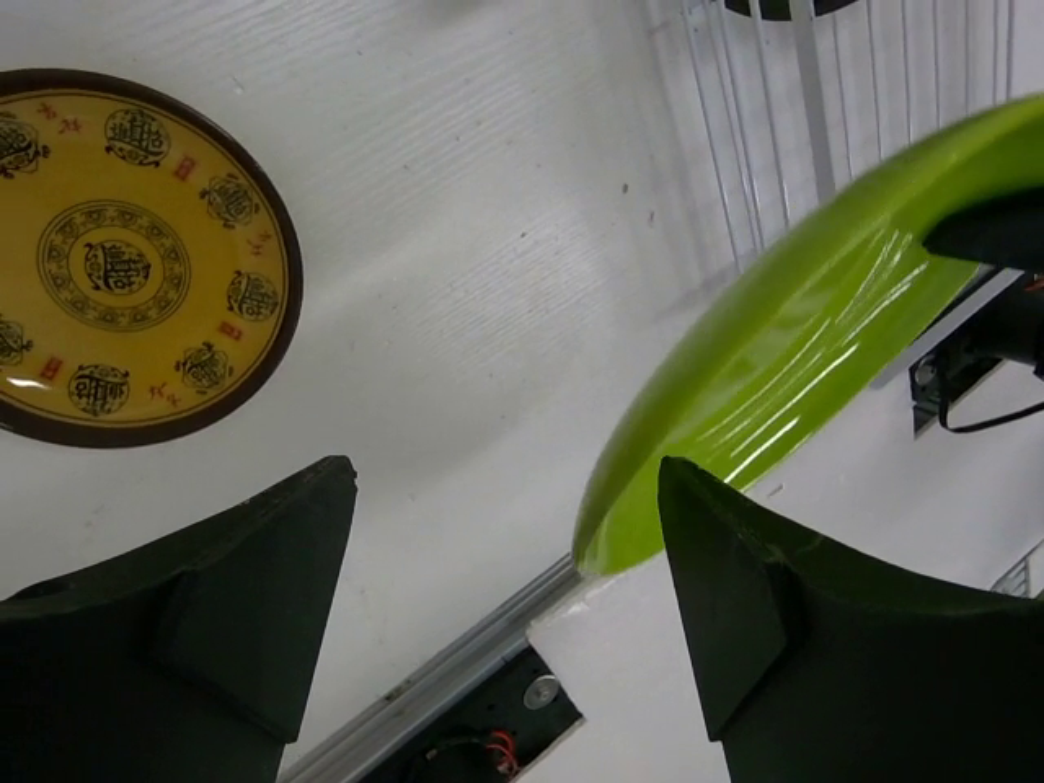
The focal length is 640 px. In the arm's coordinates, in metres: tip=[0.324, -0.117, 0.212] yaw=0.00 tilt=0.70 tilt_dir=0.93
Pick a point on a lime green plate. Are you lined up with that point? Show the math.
Lime green plate: pixel (845, 289)
Spot straight below the gripper: (333, 312)
Offset right in the picture ≈ 0.107 m
Offset up in the picture ≈ 0.034 m
Picture right, in the arm's axes = (cos(yaw), sin(yaw)) = (cos(0.00), sin(0.00)) = (1.000, 0.000)
Picture up, in the arm's axes = (-sin(yaw), cos(yaw)) = (0.000, 1.000)
Move = offset right * picture right + offset up * picture up = 0.107 * (1.000, 0.000) + 0.034 * (0.000, 1.000) = (0.107, 0.034) m
New position = tip + move = (0.324, -0.117) + (0.107, 0.034) = (0.431, -0.083) m
Distance to move = sqrt(0.107^2 + 0.034^2) = 0.112 m
Lined up (within 0.02 m)? 0.112 >= 0.02, so no
